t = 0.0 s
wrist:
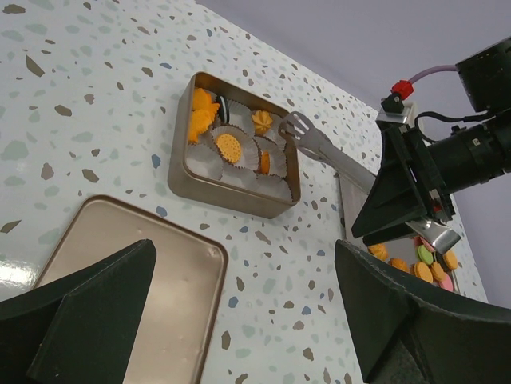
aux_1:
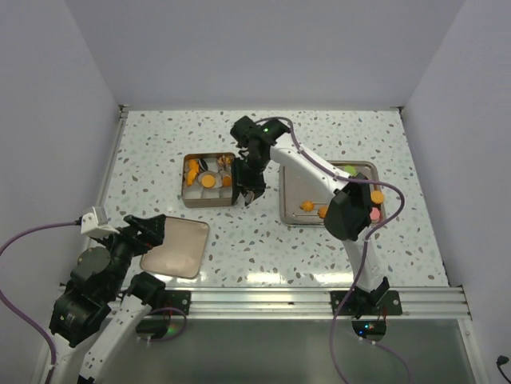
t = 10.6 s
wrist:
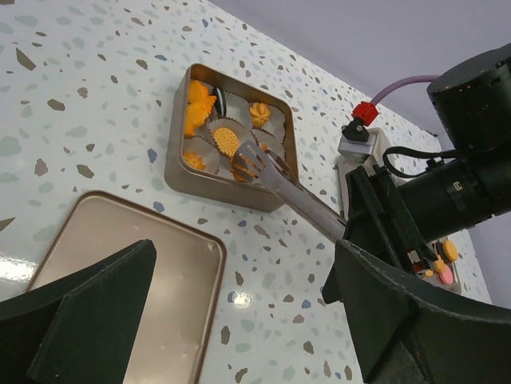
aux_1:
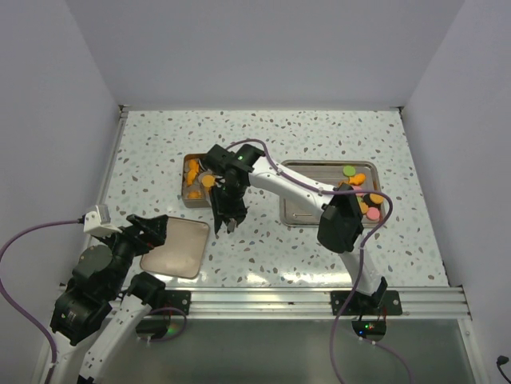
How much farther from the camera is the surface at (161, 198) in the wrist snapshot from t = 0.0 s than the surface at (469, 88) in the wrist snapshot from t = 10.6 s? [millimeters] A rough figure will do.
191 mm.
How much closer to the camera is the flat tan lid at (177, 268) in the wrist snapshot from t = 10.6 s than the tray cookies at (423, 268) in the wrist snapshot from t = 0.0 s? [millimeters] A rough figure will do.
278 mm.
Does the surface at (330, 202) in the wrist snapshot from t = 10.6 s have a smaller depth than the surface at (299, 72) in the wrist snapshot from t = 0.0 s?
Yes.
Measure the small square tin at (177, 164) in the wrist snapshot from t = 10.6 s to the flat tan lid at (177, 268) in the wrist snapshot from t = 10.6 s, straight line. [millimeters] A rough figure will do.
About 123 mm.
